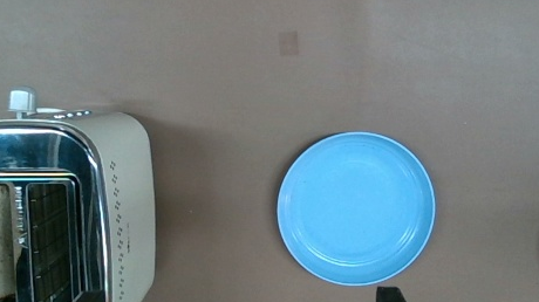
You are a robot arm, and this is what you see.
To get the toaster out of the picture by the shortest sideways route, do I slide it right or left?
Left.
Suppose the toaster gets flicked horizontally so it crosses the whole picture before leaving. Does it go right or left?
Right.
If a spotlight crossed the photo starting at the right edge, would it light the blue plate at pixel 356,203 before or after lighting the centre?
Before.
